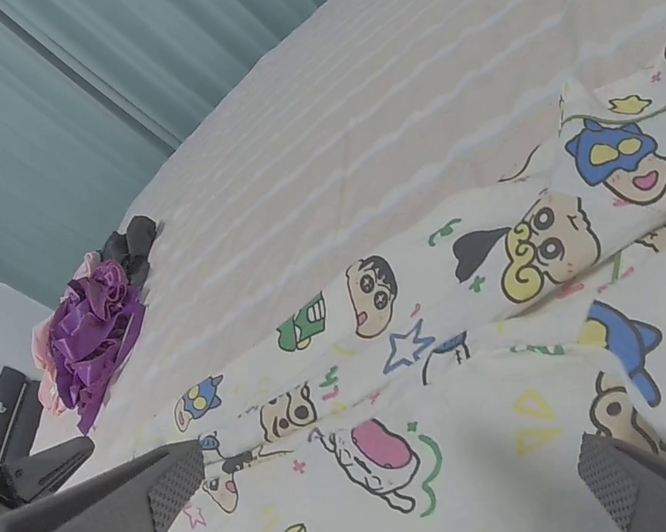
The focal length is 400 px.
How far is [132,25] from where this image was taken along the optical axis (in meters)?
1.305

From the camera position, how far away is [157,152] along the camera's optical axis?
169.3 centimetres

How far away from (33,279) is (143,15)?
172.0 centimetres

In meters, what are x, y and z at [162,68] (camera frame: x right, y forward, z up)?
(-0.694, 1.435, 0.772)

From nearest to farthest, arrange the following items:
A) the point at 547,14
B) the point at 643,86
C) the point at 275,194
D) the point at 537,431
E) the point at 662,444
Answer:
1. the point at 662,444
2. the point at 537,431
3. the point at 643,86
4. the point at 547,14
5. the point at 275,194

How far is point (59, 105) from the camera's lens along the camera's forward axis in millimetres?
1482

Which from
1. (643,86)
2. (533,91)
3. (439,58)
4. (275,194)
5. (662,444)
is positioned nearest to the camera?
(662,444)

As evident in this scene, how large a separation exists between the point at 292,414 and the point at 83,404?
0.514 m

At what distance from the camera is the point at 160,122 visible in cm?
158.9

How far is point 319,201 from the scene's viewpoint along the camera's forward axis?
354 mm

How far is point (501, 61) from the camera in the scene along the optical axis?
10.53 inches

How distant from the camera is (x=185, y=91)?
4.959 feet

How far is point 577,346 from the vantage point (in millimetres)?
110

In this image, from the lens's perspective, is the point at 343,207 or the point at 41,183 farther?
the point at 41,183

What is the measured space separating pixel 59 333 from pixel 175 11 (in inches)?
49.74

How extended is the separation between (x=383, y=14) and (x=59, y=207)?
195.9 centimetres

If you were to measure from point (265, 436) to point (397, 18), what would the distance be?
1.755 feet

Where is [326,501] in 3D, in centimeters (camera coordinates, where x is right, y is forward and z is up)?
(-0.5, 17.4, -11.1)

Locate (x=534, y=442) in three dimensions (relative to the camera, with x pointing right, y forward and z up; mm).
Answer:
(68, 120, -62)

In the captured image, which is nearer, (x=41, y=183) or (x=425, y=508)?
(x=425, y=508)

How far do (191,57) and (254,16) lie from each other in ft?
0.967

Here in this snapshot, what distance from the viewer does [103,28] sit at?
4.244 ft

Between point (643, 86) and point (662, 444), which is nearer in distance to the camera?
point (662, 444)
